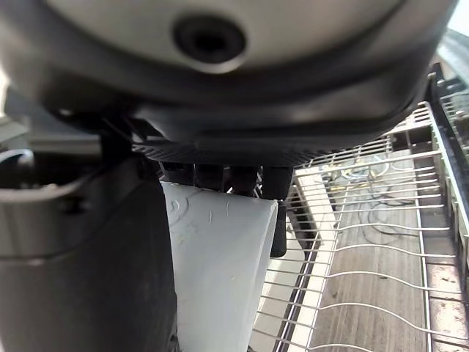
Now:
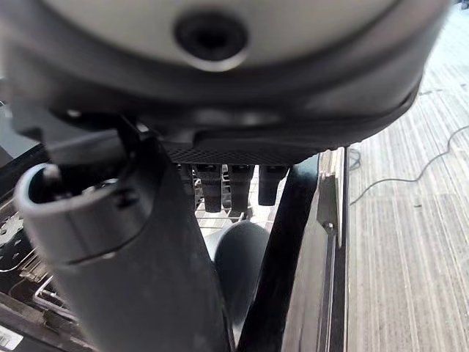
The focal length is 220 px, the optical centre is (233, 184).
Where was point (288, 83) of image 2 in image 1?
on the gripper
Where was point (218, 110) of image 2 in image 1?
on the gripper
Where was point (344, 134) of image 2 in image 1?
on the gripper
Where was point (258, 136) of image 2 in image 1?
on the gripper
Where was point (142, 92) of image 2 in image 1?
on the gripper
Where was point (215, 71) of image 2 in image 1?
moved
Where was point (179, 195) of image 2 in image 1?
on the gripper
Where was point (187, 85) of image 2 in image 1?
on the gripper
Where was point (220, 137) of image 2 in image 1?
on the gripper
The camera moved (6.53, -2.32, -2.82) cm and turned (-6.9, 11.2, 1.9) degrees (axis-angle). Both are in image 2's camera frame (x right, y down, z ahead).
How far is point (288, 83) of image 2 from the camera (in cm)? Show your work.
Match in image 1: it moves with the camera, so can't triangulate
Depth ≈ 5.0 cm
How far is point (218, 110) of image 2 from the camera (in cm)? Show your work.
Match in image 1: it moves with the camera, so can't triangulate
Depth ≈ 5.4 cm
